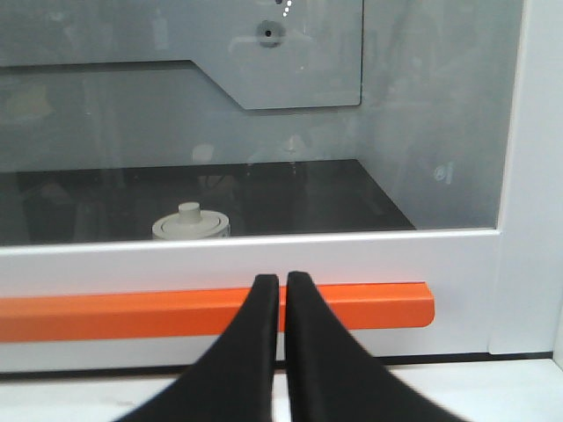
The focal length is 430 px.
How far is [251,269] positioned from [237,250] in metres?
0.019

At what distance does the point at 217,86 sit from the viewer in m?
0.987

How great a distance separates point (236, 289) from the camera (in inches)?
13.00

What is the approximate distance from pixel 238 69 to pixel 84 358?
29.61 inches

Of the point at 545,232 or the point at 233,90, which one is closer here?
the point at 545,232

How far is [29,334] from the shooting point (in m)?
0.312

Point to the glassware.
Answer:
[191, 224]

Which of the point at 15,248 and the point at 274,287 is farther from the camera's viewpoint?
the point at 15,248

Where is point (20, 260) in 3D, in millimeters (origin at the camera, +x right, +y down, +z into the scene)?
(-193, 45, 315)

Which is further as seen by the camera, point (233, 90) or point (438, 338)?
point (233, 90)

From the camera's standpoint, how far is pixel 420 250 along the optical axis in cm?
32.3

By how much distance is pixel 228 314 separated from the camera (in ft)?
1.025

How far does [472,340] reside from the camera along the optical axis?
1.144 ft

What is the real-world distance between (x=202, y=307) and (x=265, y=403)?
0.855 ft

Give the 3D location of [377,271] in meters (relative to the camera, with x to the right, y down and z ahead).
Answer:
(0.069, 0.055, 0.327)

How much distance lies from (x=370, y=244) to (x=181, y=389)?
266mm

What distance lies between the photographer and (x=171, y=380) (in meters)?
0.334

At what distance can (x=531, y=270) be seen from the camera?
33.0 centimetres
